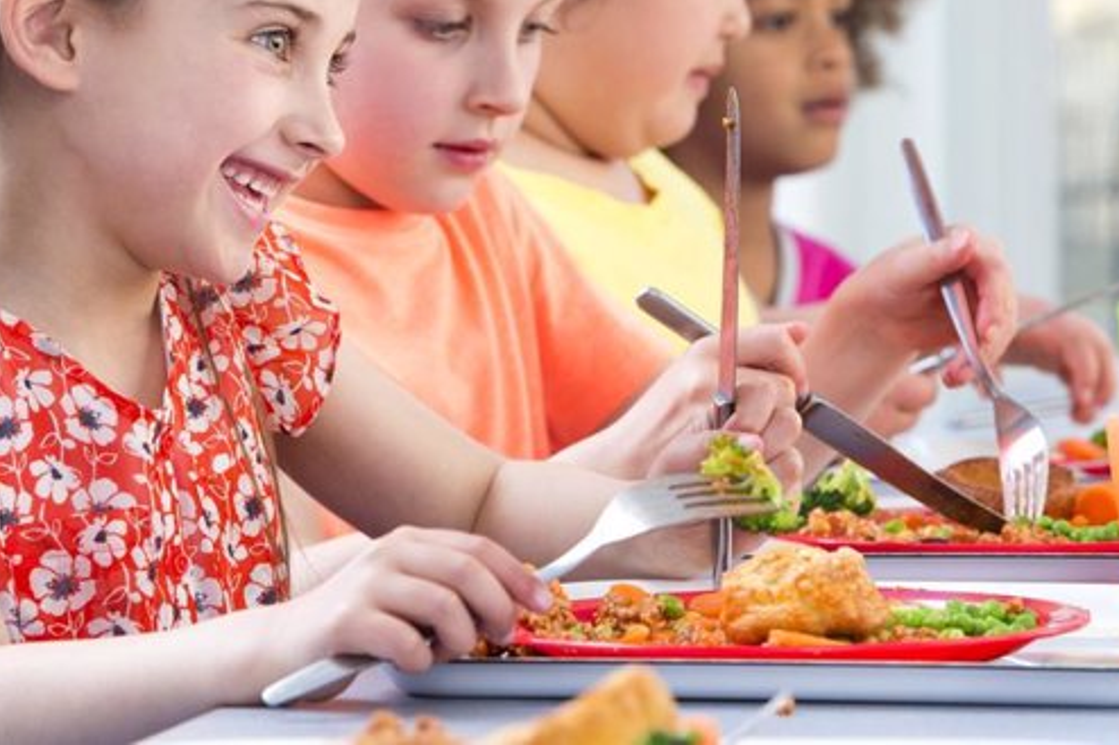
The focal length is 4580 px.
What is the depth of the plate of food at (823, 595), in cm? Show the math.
Endpoints: (522, 620), (1081, 627)
True size ≈ 20.2 cm
Size in pixels = √((1081 − 522)² + (627 − 620)²) = 559 px
Depth = focal length × true size / size in pixels = 4580 × 20.2 / 559 = 165.5 cm
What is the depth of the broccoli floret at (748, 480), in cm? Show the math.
Endpoints: (708, 444), (793, 531)
True size ≈ 4.7 cm
Size in pixels = √((793 − 708)² + (531 − 444)²) = 122 px
Depth = focal length × true size / size in pixels = 4580 × 4.7 / 122 = 176.4 cm
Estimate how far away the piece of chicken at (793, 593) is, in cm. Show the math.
Endpoints: (720, 604), (886, 600)
True size ≈ 6.0 cm
Size in pixels = √((886 − 720)² + (604 − 600)²) = 166 px
Depth = focal length × true size / size in pixels = 4580 × 6.0 / 166 = 165.5 cm
